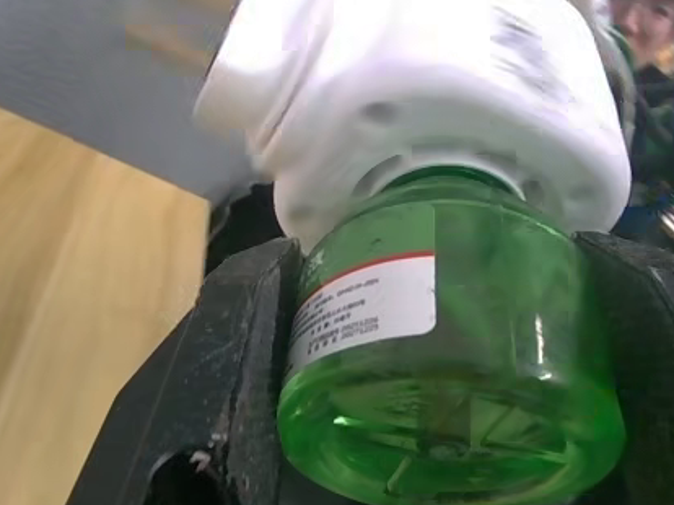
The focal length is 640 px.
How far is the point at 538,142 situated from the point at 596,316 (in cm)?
2.7

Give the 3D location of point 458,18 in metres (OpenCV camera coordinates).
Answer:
(0.018, -0.035, 0.094)

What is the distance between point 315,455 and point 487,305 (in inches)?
1.18

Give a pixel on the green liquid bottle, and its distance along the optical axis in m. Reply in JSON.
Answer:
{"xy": [458, 346], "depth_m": 0.069}

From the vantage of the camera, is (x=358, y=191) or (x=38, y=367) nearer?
(x=358, y=191)

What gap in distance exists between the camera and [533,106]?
89 millimetres

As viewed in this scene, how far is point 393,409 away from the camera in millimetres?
76

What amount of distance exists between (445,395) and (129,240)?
0.445m

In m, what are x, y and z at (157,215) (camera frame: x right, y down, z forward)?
(-0.144, -0.030, 0.533)

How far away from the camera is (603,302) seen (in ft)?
0.271

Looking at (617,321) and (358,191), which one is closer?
(617,321)

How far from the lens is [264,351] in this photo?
0.247ft

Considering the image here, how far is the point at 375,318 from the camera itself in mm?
73

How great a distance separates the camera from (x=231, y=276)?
81mm

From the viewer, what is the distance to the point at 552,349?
72 millimetres

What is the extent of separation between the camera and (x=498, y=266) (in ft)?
0.247

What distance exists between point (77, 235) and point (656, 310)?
0.439 metres

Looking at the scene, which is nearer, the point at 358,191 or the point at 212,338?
the point at 212,338
